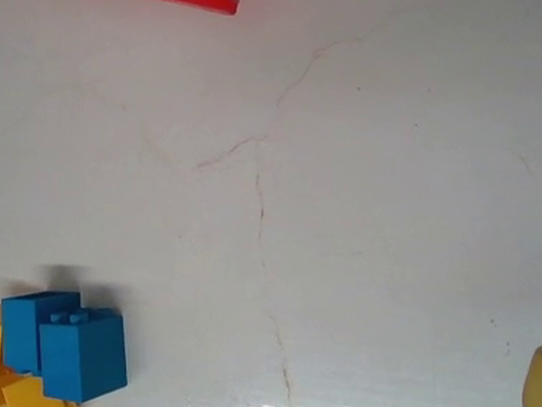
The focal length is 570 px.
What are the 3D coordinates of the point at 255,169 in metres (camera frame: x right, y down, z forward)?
(-0.007, -0.016, 0.263)

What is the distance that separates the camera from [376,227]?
0.23 metres

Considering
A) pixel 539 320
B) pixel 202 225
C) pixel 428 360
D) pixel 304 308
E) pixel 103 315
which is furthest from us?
pixel 103 315

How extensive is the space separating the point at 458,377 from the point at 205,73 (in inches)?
6.92

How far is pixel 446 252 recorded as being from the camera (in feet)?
0.72

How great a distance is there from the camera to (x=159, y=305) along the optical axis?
0.968ft

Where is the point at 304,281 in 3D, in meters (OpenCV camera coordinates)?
(0.014, 0.034, 0.250)

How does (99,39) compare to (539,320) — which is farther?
(99,39)

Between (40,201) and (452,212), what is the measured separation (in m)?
0.25

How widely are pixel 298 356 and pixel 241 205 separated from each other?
0.238ft

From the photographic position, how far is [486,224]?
0.21 metres

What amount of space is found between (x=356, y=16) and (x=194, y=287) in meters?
0.15

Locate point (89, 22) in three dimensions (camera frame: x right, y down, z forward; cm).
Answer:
(-10.8, -10.8, 32.2)

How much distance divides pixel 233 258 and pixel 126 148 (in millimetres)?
91

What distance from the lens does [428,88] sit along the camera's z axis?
0.724ft

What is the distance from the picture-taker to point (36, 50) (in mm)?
349

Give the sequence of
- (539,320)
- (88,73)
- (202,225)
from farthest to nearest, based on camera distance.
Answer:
1. (88,73)
2. (202,225)
3. (539,320)

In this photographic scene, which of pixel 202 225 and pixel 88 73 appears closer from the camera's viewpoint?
pixel 202 225

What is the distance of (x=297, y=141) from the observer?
0.25 meters

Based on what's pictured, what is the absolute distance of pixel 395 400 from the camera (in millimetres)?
231

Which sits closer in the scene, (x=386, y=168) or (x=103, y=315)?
(x=386, y=168)

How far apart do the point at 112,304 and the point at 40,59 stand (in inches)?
6.40

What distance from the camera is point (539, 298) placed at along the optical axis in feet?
0.67
